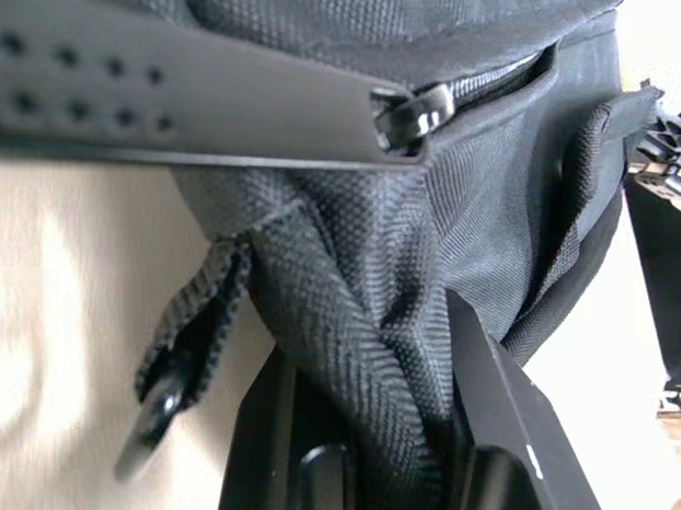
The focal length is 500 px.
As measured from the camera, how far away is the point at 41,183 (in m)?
0.08

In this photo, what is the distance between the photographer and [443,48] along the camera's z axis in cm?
9.3

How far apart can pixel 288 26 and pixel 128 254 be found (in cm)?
5.0

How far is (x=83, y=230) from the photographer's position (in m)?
0.09

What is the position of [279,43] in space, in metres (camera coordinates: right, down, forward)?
(-0.008, -0.027, 0.063)

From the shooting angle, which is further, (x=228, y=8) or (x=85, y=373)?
(x=85, y=373)

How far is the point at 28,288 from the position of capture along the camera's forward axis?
0.08 meters

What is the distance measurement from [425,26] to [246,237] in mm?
59

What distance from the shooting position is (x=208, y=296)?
65 mm

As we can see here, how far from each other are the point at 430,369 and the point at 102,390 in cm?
5.8

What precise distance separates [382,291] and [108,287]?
0.170 feet

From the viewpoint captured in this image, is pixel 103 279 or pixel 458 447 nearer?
pixel 458 447

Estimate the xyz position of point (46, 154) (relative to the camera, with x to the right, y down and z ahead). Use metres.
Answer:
(-0.026, -0.009, 0.043)

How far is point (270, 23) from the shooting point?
63 mm

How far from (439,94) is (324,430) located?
51 mm

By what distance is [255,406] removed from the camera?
6.5cm

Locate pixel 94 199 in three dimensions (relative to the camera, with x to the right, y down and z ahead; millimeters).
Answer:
(-44, -10, 87)

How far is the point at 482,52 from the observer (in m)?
0.10

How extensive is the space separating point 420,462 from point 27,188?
0.242 feet

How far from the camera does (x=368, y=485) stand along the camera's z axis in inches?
2.52
